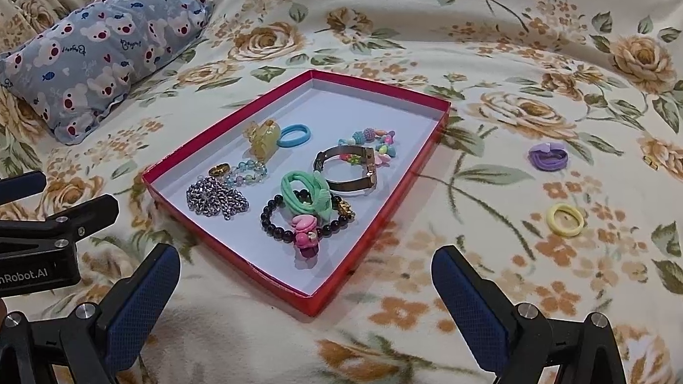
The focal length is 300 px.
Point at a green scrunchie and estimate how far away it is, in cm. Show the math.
Location: (320, 206)
Edge pixels: (282, 196), (331, 196)
Size in pixels = 331 − 282 = 49 px
Real size ≈ 4.0 cm
Depth = focal length × real size ÷ size in pixels = 300 × 4.0 ÷ 49 = 24.5 cm
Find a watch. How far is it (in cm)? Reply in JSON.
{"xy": [370, 179], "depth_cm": 25.8}
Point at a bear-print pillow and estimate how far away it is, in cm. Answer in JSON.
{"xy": [79, 68], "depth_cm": 49.6}
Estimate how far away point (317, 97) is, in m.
0.425
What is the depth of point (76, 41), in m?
0.493
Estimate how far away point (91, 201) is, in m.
0.142
